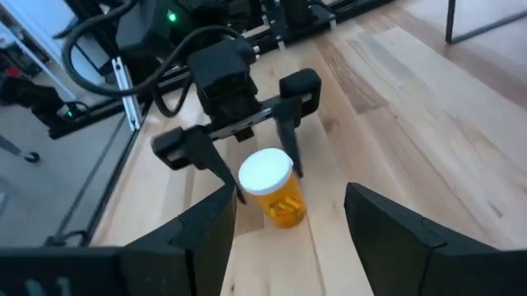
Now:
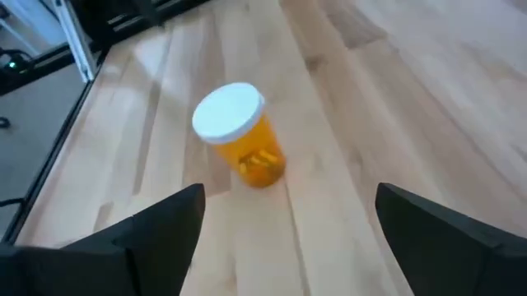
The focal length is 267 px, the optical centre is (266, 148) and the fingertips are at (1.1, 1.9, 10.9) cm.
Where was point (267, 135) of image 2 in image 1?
[293, 187]
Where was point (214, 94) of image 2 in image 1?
[253, 156]
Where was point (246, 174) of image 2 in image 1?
[275, 217]
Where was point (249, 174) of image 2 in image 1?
[277, 217]
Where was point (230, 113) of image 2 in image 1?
[267, 172]
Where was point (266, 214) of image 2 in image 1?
[292, 249]
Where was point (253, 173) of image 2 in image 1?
[280, 216]
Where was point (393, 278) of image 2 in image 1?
out of view
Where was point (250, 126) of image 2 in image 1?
[283, 182]
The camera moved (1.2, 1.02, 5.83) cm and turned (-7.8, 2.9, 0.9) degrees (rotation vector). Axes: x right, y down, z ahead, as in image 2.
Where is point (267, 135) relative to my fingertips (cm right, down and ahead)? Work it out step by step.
In image 1: (293, 187)
Lens distortion: small
Without the rotation = (293, 187) rotated by (7.8, -2.9, -0.9) degrees = (279, 150)
Parallax in y = 150 − 135 = 15 px
Pixels from centre = 150 − 148 = 2 px
Depth = (focal length × move down − pixels from centre × move ahead) / parallax = (267 × 1.02 − 2 × 5.83) / 15 = (272.34 − 11.66) / 15 = 260.68 / 15 = 17.4 cm
Right of the camera = (x − centre x) × depth / focal length = (267 − 266) × 17.4 / 267 = 0.1 cm
Down from the camera = (y − centre y) × depth / focal length = (135 − 148) × 17.4 / 267 = -0.8 cm
From the fingertips = (right, down, depth) − fingertips = (0.1, -0.8, 17.4) − (1.1, 1.9, 10.9) = (-1.0, -2.7, 6.5) cm
Would closing now pinch that exact spot? no
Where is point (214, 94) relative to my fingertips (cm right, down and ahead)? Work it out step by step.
In image 1: (253, 156)
Lens distortion: small
Without the rotation = (253, 156) rotated by (7.8, -2.9, -0.9) degrees = (239, 120)
Parallax in y = 120 − 94 = 26 px
Pixels from centre = 120 − 148 = -28 px
Depth = (focal length × move down − pixels from centre × move ahead) / parallax = (267 × 1.02 − (-28) × 5.83) / 26 = (272.34 − (-163.24)) / 26 = 435.58 / 26 = 16.8 cm
Right of the camera = (x − centre x) × depth / focal length = (214 − 266) × 16.8 / 267 = -3.3 cm
Down from the camera = (y − centre y) × depth / focal length = (94 − 148) × 16.8 / 267 = -3.4 cm
From the fingertips = (right, down, depth) − fingertips = (-3.3, -3.4, 16.8) − (1.1, 1.9, 10.9) = (-4.4, -5.3, 5.9) cm
Would closing now pinch that exact spot? no
